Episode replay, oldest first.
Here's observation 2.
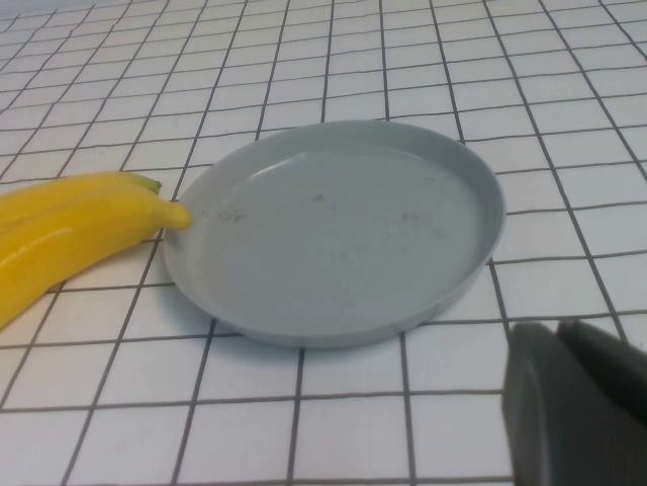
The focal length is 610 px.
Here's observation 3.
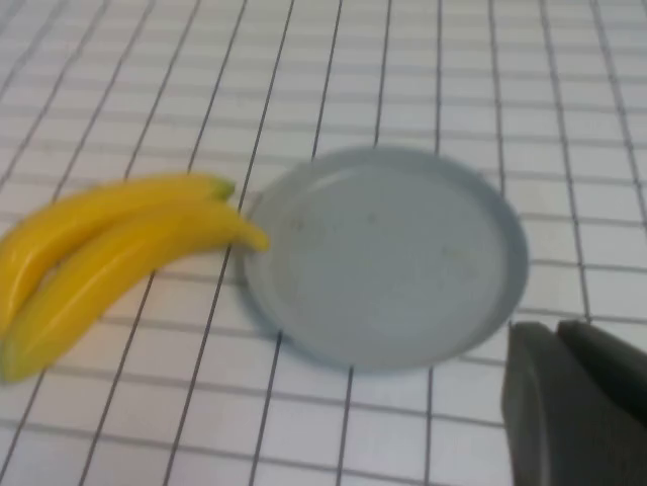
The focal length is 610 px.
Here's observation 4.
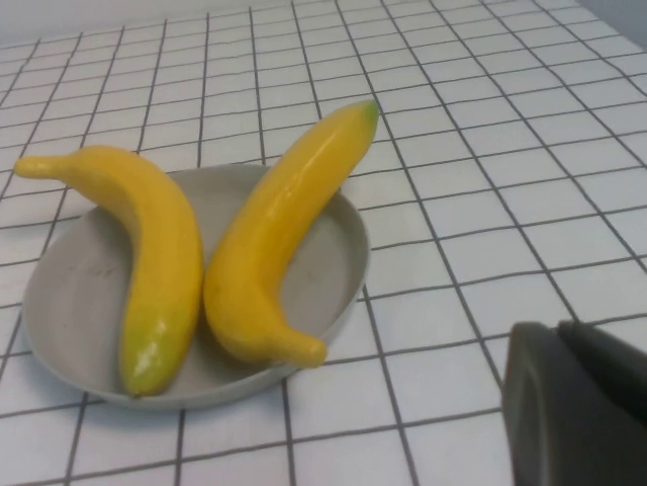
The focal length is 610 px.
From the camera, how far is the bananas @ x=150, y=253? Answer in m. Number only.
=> 0.313
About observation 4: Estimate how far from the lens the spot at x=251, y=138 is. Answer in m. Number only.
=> 0.481
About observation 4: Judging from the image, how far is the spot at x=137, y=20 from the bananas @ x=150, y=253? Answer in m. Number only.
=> 0.499
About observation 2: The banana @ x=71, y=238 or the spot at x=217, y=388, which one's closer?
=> spot at x=217, y=388
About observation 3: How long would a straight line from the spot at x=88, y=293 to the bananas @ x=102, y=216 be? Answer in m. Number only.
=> 0.065
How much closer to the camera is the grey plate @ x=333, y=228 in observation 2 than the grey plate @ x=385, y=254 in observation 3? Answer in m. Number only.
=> 0.066
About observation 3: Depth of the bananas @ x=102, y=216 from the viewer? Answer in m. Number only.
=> 0.424
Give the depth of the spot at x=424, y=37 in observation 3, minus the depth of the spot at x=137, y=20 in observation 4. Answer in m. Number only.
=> -0.147
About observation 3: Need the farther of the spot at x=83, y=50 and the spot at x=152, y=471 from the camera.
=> spot at x=83, y=50
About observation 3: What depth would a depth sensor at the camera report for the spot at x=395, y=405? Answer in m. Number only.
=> 0.370
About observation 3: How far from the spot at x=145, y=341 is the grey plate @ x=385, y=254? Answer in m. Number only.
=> 0.170
